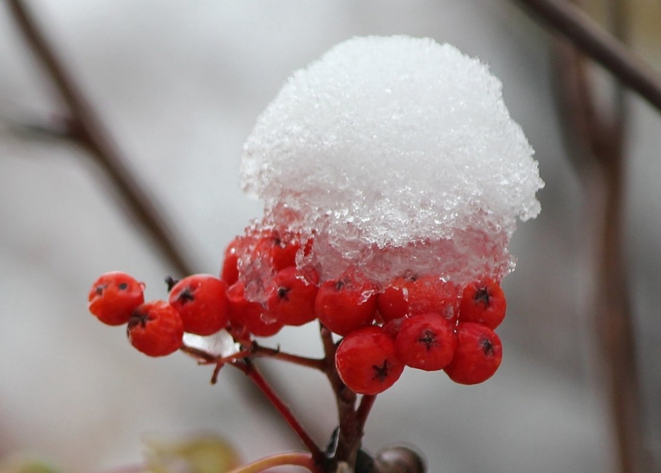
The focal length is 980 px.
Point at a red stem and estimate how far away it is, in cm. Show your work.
Pixel: (281, 407)
Edges: (243, 361), (324, 462)
Size in pixels = sqrt((324 - 243)^2 + (462 - 361)^2) = 129 px
Physical size: about 1.9 cm
Depth = focal length * physical size / size in pixels = 980 * 1.9 / 129 = 14.4 cm
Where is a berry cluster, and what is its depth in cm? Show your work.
Pixel: (304, 299)
Edges: (93, 289), (499, 339)
Size in pixels = sqrt((499 - 93)^2 + (339 - 289)^2) = 409 px
Physical size: about 5.5 cm
Depth = focal length * physical size / size in pixels = 980 * 5.5 / 409 = 13.2 cm
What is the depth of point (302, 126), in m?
0.135
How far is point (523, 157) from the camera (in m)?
0.133
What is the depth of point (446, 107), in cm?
13.4
